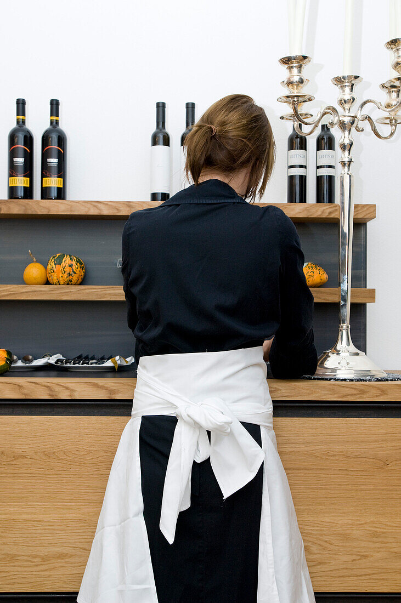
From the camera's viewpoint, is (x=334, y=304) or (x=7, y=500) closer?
(x=7, y=500)

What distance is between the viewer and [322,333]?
5.82ft

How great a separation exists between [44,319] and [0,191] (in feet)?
1.54

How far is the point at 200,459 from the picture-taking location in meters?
0.86

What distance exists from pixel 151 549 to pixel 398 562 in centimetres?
62

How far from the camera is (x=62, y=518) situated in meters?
1.17

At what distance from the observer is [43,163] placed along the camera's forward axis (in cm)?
163

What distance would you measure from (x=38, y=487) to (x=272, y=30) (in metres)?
1.62

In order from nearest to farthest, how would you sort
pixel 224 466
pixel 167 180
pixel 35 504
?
pixel 224 466
pixel 35 504
pixel 167 180

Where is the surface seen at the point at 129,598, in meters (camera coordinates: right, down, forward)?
(-0.12, 0.51, 0.90)

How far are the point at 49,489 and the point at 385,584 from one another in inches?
30.8

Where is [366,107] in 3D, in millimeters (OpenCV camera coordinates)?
(585, -683, 1837)

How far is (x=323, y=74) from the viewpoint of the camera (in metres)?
1.82

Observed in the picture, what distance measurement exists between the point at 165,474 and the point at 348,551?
0.56 meters

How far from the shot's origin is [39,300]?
1743mm

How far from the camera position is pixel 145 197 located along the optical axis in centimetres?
181

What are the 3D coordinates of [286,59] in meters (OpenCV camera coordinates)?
(0.18, -0.52, 1.11)

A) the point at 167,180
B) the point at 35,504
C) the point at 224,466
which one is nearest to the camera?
the point at 224,466

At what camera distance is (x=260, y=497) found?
2.93ft

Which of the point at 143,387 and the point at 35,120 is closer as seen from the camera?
the point at 143,387

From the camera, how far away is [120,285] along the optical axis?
1717 millimetres

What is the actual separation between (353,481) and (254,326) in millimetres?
533

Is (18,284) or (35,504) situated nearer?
(35,504)
